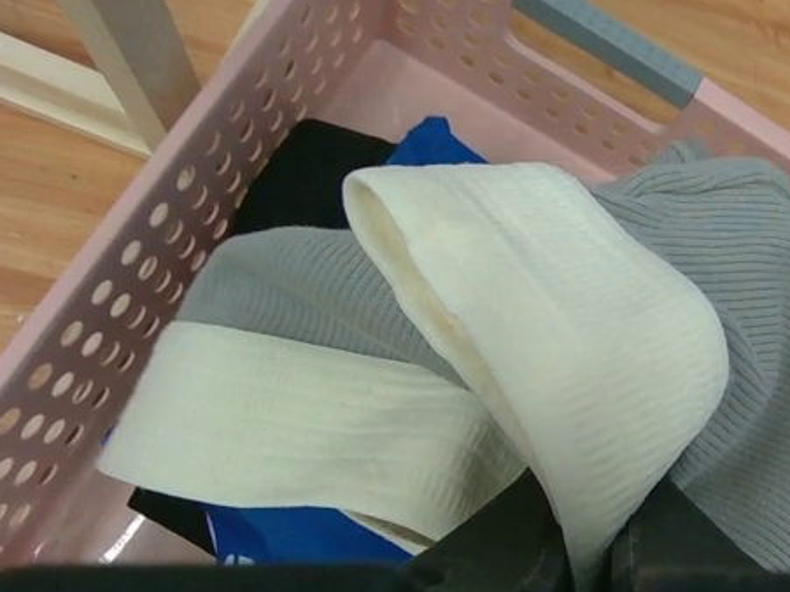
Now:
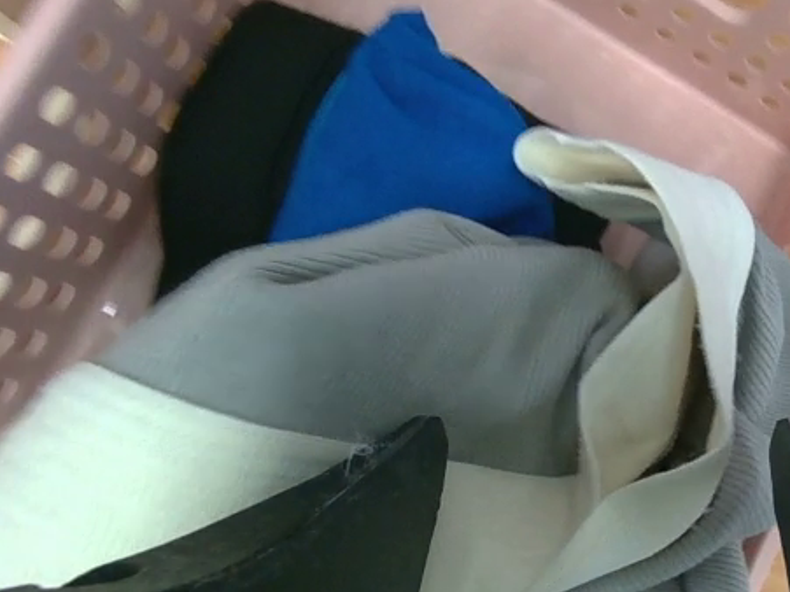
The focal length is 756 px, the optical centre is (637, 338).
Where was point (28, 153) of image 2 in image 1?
[162, 208]
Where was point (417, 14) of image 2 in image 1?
[443, 119]
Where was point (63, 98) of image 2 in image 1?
[191, 174]
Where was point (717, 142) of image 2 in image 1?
hidden
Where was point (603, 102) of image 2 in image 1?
hidden
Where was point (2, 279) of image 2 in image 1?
[126, 302]
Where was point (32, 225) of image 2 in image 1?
[150, 264]
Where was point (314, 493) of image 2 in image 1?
on the gripper
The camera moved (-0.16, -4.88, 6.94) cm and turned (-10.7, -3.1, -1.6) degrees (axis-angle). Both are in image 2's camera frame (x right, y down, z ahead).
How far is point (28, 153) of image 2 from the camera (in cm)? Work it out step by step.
In image 1: (162, 208)
Lens distortion: too large to triangulate
Estimated depth ≈ 16.7 cm
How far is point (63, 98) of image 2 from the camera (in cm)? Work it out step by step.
In image 1: (191, 174)
Lens distortion: too large to triangulate
Estimated depth ≈ 17.1 cm
